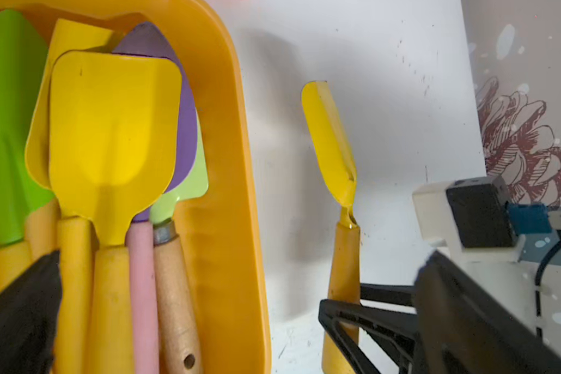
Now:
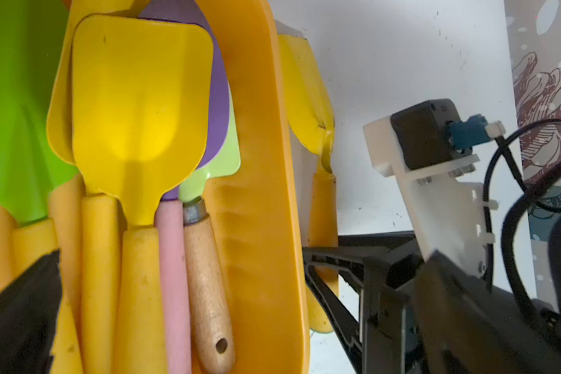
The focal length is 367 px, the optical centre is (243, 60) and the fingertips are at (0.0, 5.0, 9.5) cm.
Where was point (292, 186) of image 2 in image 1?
[255, 204]
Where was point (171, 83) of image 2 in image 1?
[142, 112]
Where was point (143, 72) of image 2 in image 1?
[116, 103]
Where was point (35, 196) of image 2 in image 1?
[13, 220]
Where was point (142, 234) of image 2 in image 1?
[113, 253]
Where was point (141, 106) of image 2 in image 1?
[114, 134]
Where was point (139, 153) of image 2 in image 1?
[111, 178]
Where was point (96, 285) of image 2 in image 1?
[69, 302]
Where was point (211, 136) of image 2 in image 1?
[180, 161]
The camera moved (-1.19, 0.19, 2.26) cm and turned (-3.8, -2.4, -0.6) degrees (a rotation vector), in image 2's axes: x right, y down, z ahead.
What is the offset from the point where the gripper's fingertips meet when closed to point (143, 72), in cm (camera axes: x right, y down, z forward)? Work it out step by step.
In image 1: (116, 103)
Lens distortion: small
Corrected for the turn = (116, 103) rotated by (3.8, 2.4, 0.6) degrees = (133, 77)
Parallax in x = 133 − 143 = -10 px
Pixels from centre = 133 − 243 = -110 px
Depth = (focal length × move right − pixels from centre × move ahead) / parallax = (367 × (-1.19) − (-110) × 2.26) / (-10) = (-436.73 − (-248.6)) / (-10) = -188.13 / (-10) = 18.8 cm
Right of the camera = (x − centre x) × depth / focal length = (143 − 243) × 18.8 / 367 = -5.1 cm
Down from the camera = (y − centre y) × depth / focal length = (72 − 60) × 18.8 / 367 = 0.6 cm
Offset = (right, down, depth) − fingertips = (-5.1, 0.6, 18.8) − (0.0, 5.0, 9.5) = (-5.1, -4.4, 9.3) cm
Between the fingers? no
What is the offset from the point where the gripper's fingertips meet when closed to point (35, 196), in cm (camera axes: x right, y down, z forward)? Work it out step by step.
In image 1: (13, 220)
Lens distortion: small, but non-square pixels can throw off triangulation
Depth by eye ≈ 16.6 cm
Right of the camera ≈ -9.4 cm
Down from the camera ≈ 5.8 cm
Offset = (right, down, depth) − fingertips = (-9.4, 5.8, 16.6) − (0.0, 5.0, 9.5) = (-9.4, 0.8, 7.1) cm
Between the fingers? no
